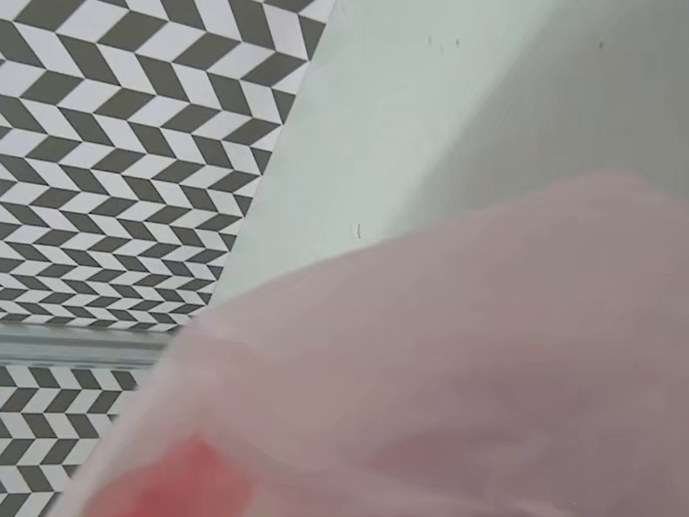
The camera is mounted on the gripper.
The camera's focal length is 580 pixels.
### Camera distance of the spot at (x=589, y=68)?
Roughly 14.1 cm from the viewpoint.

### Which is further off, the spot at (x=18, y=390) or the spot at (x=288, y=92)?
The spot at (x=18, y=390) is more distant.

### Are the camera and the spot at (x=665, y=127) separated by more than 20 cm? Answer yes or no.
no

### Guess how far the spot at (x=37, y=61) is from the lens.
The spot at (x=37, y=61) sits about 33.1 cm away.

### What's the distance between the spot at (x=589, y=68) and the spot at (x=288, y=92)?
The distance is about 25.7 cm.

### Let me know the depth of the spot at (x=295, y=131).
32.9 cm, roughly.

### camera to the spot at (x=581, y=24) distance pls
I'd say 14.4 cm.

